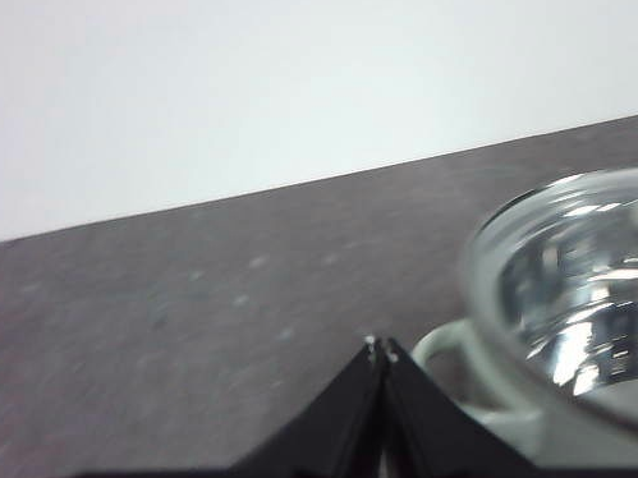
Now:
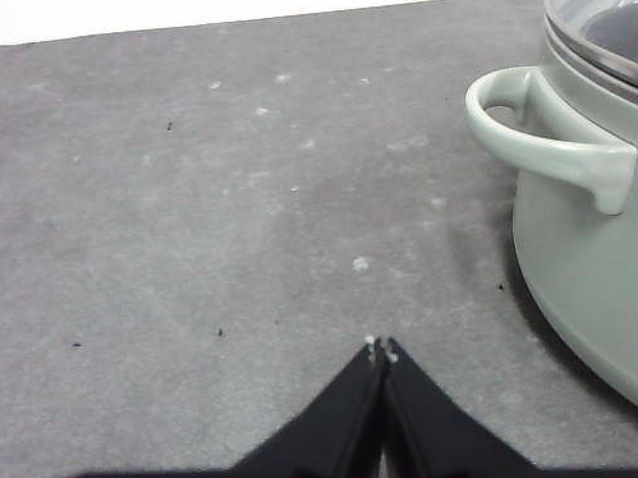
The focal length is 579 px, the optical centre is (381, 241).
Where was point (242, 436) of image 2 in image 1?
out of view
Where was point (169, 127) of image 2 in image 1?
[159, 325]
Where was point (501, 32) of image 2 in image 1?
[444, 199]
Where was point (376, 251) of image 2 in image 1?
hidden
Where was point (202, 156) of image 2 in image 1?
[191, 355]
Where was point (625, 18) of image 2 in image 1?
[532, 253]
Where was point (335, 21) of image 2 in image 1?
[298, 195]
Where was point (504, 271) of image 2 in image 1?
hidden
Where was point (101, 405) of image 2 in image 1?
out of view
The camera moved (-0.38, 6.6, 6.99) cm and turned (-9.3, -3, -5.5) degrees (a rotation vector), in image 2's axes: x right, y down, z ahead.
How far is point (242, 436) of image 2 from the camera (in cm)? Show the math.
Match in image 1: out of view, so can't triangulate
Depth ≈ 24.6 cm
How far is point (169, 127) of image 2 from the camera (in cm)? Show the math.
Match in image 1: (159, 325)
Lens distortion: small
Corrected for the turn = (159, 325) rotated by (9.3, 3, 5.5) degrees = (192, 210)
Disparity in y = 210 - 127 = 83 px
Pixels from centre = 210 - 241 = -31 px
Depth = (focal length * move down - pixels from centre * move ahead) / disparity = (579 * 6.6 - (-31) * 6.99) / 83 = (3821.4 - (-216.69)) / 83 = 4038.09 / 83 = 48.7 cm
